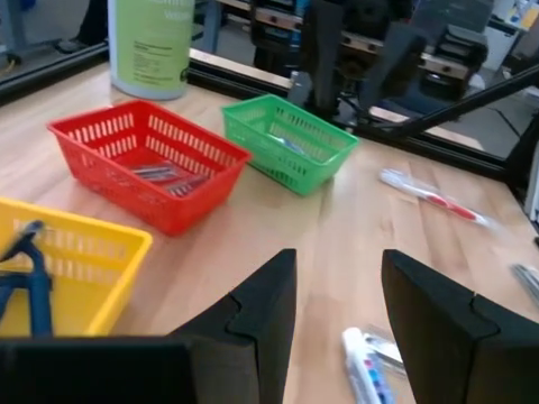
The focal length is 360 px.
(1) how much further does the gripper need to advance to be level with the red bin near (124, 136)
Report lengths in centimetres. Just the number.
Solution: 29.6
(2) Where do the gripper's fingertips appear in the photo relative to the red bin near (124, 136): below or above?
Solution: below
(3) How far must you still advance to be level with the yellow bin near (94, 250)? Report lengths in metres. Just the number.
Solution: 0.130
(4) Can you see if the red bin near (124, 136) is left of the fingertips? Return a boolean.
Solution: true
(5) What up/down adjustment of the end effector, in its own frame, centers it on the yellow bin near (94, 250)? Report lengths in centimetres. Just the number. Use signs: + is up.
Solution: -6.1
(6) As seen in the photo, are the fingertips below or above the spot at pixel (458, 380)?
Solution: above
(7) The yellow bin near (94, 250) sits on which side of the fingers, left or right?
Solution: left
